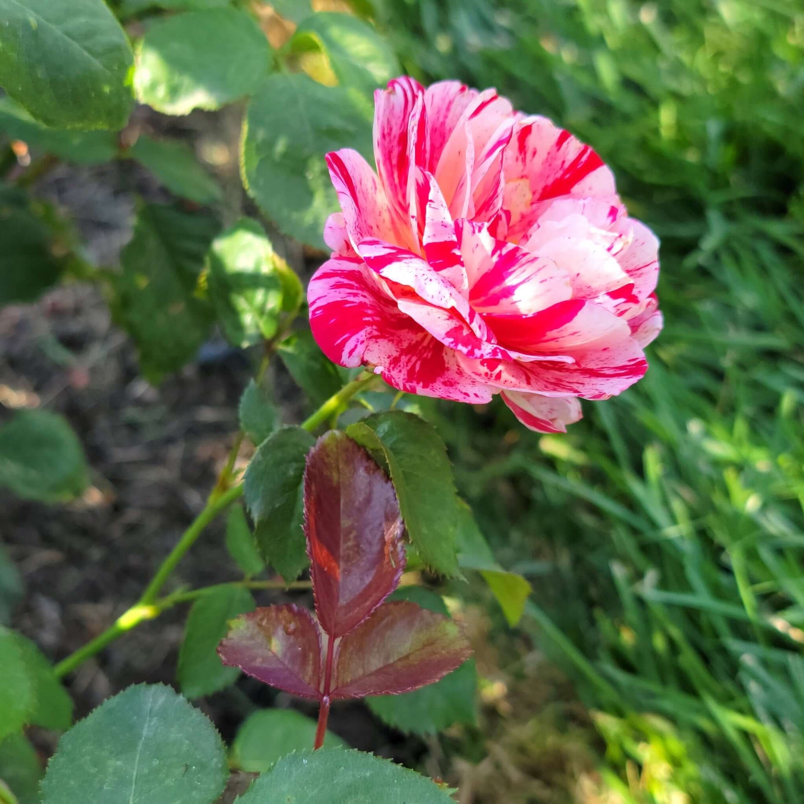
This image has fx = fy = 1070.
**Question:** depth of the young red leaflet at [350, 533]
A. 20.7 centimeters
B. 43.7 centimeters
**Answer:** A

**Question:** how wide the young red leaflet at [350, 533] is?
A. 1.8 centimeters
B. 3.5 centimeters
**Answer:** A

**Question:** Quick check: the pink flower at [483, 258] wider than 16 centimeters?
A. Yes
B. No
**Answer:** B

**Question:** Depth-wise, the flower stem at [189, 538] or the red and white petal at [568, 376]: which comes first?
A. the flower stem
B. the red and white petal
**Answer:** B

